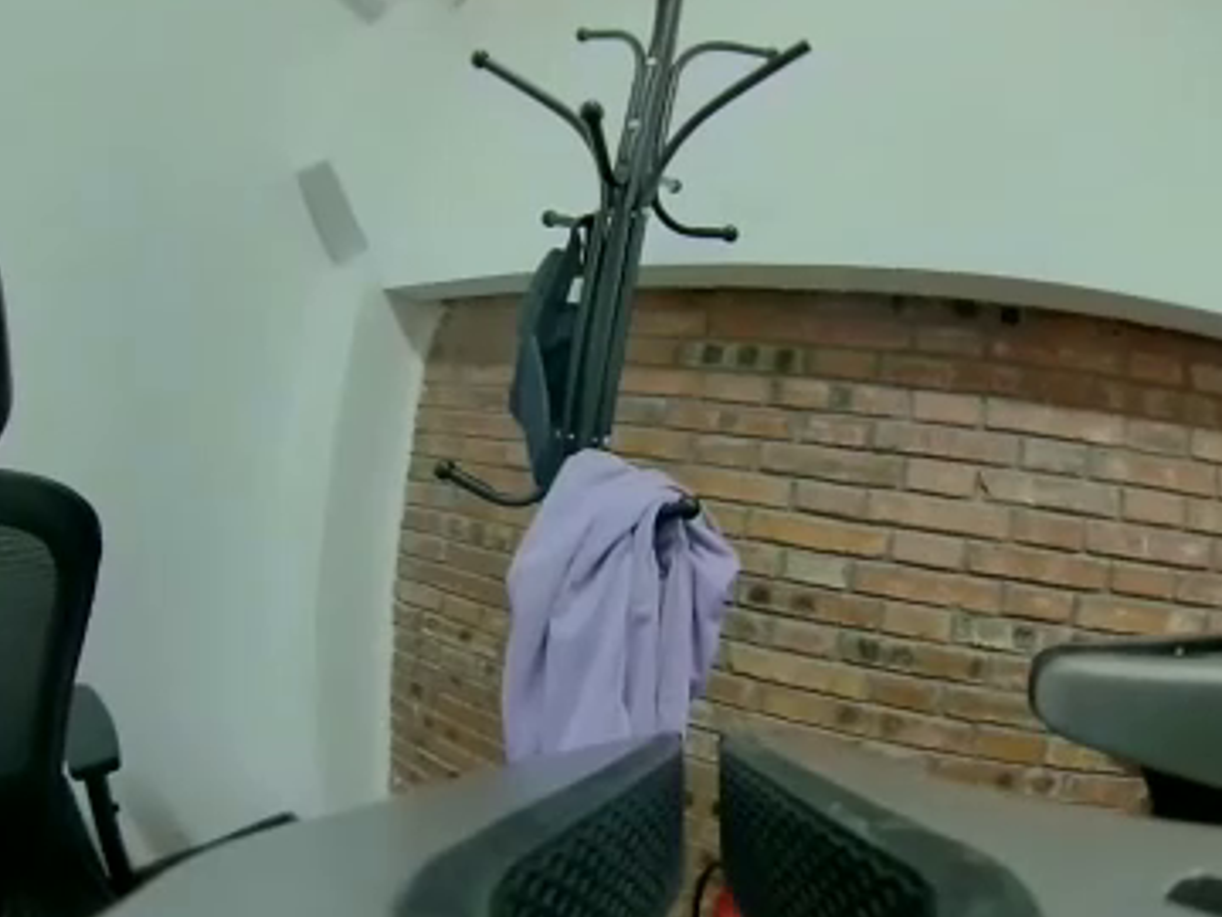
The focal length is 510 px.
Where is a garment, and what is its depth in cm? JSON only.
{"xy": [622, 592], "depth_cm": 42.0}
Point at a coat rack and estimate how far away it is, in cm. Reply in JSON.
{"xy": [568, 365], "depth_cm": 50.2}
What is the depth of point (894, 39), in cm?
65.8
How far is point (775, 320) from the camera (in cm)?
85.2
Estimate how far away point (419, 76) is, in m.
0.983
